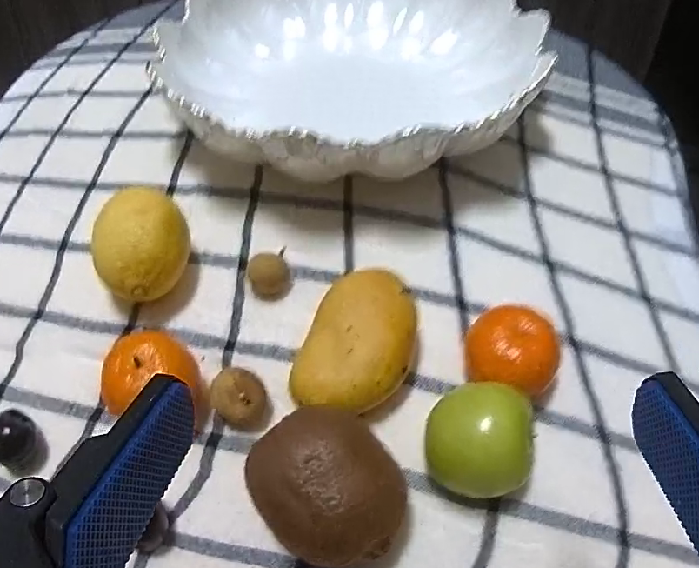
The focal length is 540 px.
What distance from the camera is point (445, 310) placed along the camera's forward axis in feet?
0.913

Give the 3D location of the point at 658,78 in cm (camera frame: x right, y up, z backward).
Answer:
(53.4, 34.9, -77.0)

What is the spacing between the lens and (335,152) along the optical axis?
0.272 m

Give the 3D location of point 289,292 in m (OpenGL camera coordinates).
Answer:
(-0.032, -0.005, -0.288)

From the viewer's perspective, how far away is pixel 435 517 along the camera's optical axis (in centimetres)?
21.3

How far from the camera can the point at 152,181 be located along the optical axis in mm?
341

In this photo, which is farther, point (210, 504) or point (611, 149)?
point (611, 149)

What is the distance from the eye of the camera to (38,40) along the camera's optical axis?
100.6 cm

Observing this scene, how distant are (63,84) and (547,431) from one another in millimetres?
469

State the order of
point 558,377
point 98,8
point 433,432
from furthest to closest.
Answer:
point 98,8 → point 558,377 → point 433,432

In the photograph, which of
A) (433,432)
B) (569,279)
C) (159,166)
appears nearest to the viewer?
(433,432)

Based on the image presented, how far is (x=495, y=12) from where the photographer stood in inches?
14.90

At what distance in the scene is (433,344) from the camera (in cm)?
26.7

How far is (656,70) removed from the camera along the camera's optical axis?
0.777 m

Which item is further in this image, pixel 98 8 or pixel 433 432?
pixel 98 8

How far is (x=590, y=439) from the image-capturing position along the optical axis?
230mm

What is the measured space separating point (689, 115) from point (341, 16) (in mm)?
578

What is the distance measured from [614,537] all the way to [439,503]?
81mm

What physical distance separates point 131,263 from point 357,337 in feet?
0.379

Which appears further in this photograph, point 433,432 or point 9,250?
point 9,250

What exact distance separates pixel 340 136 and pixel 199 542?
263 mm

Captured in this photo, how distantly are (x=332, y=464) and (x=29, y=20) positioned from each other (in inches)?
49.39

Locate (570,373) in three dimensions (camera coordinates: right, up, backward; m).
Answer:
(0.110, -0.047, -0.252)
